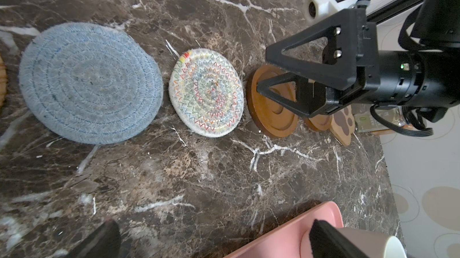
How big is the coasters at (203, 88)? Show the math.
Actual size: about 10.4 cm
Edge pixels: (184, 52), (228, 132)
Apparent size = sqrt((228 - 184)^2 + (132 - 52)^2) = 91 px
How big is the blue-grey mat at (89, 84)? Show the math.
Actual size: about 10.2 cm
Edge pixels: (75, 141), (105, 26)
Apparent size = sqrt((105 - 75)^2 + (141 - 26)^2) = 119 px
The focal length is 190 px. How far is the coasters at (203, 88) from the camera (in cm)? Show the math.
Depth = focal length * actual size / apparent size = 190 * 10.4 / 91 = 21.7 cm
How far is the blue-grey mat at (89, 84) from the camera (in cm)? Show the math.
Depth = focal length * actual size / apparent size = 190 * 10.2 / 119 = 16.3 cm
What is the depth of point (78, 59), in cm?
16.4
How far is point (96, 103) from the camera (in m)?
0.166
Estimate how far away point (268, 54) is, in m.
0.193
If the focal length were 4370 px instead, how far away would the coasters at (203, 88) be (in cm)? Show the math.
Depth = focal length * actual size / apparent size = 4370 * 10.4 / 91 = 499.4 cm
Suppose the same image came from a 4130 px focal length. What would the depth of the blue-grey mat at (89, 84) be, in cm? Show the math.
Depth = focal length * actual size / apparent size = 4130 * 10.2 / 119 = 354.0 cm
